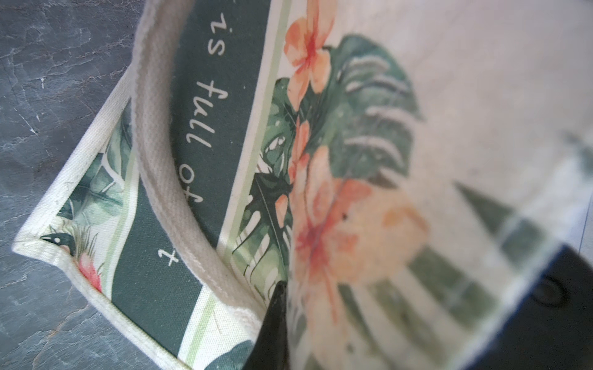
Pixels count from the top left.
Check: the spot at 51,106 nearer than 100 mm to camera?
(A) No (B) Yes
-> A
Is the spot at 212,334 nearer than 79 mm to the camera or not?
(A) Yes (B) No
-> B
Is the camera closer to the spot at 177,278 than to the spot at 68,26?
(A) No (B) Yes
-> B
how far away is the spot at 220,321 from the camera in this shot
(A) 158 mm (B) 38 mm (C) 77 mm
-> A
